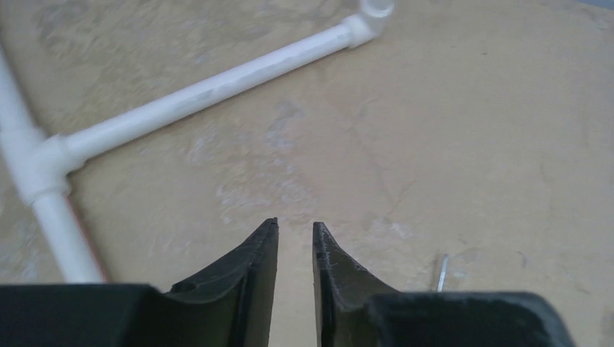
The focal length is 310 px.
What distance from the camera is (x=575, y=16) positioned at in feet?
1.388

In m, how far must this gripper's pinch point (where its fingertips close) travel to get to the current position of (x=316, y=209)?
0.168

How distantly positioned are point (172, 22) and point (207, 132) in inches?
5.50

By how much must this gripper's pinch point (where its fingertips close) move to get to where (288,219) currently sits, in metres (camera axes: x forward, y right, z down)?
(0.161, -0.015, 0.019)

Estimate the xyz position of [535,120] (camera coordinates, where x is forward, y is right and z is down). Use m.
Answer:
(0.374, 0.271, -0.068)

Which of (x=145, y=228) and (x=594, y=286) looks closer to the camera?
(x=145, y=228)

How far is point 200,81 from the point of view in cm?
31.2

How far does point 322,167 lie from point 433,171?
12.3cm

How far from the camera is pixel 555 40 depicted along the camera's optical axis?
0.408m

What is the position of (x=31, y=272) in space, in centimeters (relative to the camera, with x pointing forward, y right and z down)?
(27.2, -24.8, 8.5)

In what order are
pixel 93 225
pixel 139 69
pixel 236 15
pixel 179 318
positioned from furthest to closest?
pixel 236 15 → pixel 139 69 → pixel 93 225 → pixel 179 318

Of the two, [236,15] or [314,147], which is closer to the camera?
[314,147]

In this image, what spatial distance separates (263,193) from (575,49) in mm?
450

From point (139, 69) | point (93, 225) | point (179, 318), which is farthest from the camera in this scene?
point (139, 69)

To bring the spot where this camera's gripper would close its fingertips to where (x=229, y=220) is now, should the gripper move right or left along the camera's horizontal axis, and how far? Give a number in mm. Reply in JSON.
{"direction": "left", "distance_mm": 72}

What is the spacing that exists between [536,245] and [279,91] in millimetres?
327

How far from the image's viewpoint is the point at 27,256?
0.901 ft

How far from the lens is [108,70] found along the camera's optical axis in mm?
325

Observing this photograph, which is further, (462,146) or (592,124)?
(592,124)

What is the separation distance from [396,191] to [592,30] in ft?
1.227

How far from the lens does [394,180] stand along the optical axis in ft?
1.093

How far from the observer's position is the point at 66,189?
0.922 ft

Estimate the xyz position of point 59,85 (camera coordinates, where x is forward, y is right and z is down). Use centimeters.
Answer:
(31.5, -25.9, -9.3)

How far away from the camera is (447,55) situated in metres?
0.381

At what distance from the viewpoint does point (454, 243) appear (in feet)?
1.062

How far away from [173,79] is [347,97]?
0.191 meters

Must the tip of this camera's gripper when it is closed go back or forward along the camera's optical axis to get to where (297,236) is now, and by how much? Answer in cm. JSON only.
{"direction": "forward", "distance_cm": 15.8}
